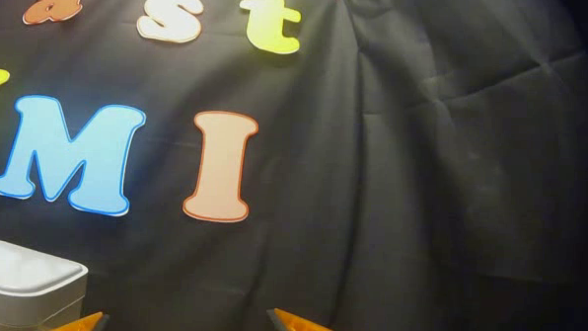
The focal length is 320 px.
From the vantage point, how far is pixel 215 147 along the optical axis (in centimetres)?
74.9

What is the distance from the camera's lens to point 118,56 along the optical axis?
70.1 centimetres

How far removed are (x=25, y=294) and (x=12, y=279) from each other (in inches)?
1.47

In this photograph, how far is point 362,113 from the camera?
879 millimetres

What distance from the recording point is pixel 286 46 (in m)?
0.894

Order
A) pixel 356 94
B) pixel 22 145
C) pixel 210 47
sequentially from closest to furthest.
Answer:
1. pixel 22 145
2. pixel 210 47
3. pixel 356 94

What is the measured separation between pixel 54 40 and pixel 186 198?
650 mm

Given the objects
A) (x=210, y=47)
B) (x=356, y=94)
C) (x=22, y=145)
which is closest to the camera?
(x=22, y=145)

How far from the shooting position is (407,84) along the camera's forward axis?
2.551 ft

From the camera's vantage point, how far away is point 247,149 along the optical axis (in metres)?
0.785

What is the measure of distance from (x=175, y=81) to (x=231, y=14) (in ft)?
1.099

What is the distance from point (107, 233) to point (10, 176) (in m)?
0.300

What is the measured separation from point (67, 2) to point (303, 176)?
3.069ft

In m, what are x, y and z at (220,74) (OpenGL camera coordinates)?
(-0.183, 0.277, -0.794)

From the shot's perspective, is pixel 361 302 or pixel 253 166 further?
pixel 253 166

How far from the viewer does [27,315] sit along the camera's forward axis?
0.201 metres

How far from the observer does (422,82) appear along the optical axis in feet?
2.423

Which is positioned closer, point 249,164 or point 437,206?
point 437,206

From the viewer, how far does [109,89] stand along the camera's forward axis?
673mm

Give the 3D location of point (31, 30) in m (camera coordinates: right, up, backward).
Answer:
(-0.723, 0.492, -0.603)

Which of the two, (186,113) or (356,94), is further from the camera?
(356,94)

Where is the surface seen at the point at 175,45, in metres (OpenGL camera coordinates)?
(-0.305, 0.384, -0.772)

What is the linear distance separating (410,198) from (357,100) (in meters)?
0.361
